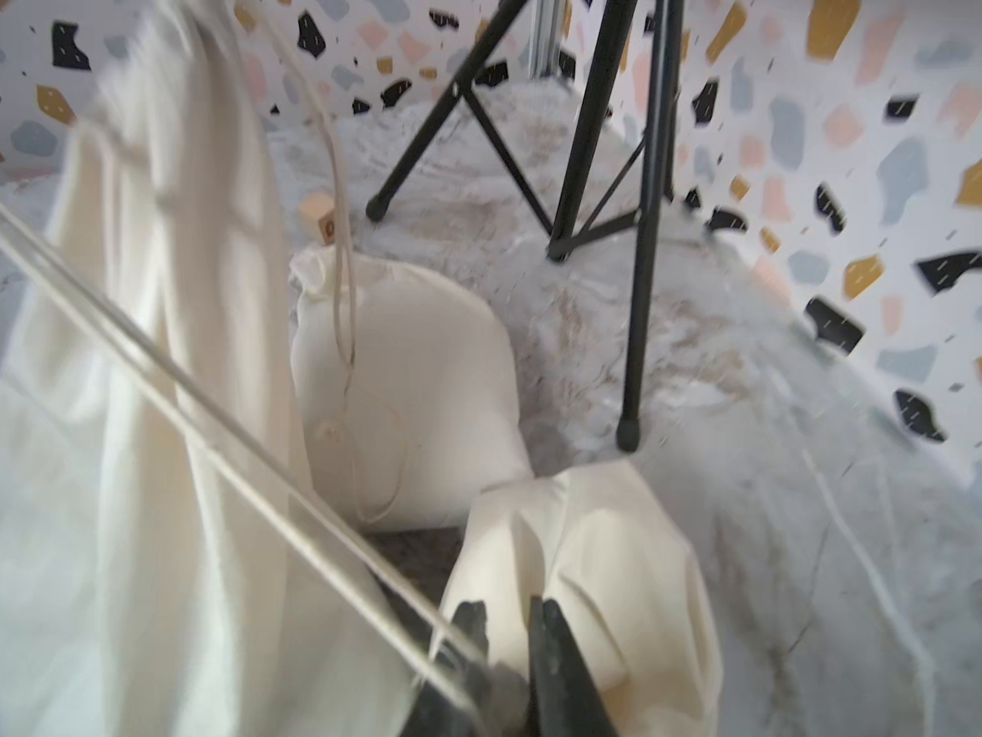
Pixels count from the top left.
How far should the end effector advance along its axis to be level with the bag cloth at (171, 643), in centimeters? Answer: Roughly 1.8 centimeters.
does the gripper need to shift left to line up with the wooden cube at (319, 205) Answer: Yes.
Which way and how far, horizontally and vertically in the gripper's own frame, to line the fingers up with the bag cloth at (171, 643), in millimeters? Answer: Left: 102 millimeters, then down: 35 millimeters.
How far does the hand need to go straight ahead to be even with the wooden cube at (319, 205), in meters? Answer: Roughly 0.357 meters.
